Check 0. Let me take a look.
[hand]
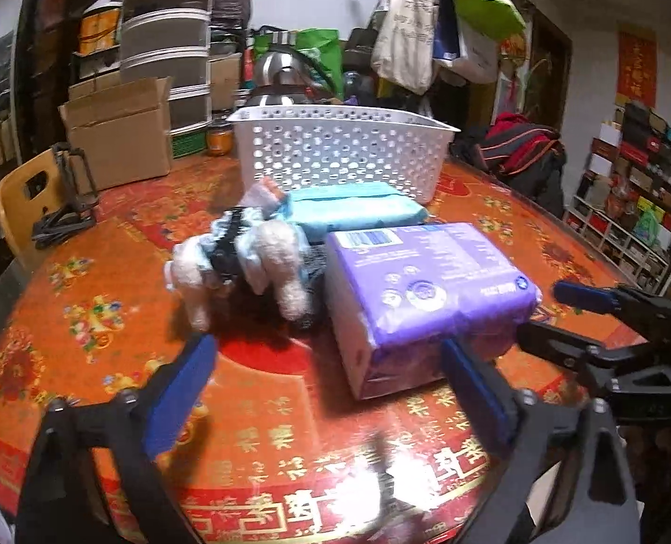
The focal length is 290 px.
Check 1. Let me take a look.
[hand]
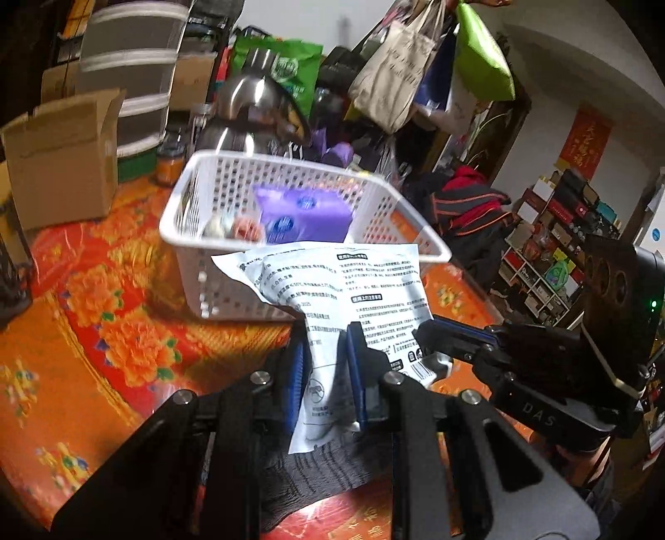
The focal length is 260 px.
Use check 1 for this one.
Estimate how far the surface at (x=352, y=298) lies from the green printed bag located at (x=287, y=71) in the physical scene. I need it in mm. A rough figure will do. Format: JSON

{"estimate_mm": 1010}

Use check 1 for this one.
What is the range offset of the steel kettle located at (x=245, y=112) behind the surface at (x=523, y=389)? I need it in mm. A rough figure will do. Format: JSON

{"estimate_mm": 240}

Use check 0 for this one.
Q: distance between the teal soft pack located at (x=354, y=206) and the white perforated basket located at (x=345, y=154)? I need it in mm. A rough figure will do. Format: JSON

{"estimate_mm": 98}

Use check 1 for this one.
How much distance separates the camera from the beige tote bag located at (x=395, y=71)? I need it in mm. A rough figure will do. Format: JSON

{"estimate_mm": 632}

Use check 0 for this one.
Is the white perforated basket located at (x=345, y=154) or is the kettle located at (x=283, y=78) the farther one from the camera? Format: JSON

{"estimate": "kettle"}

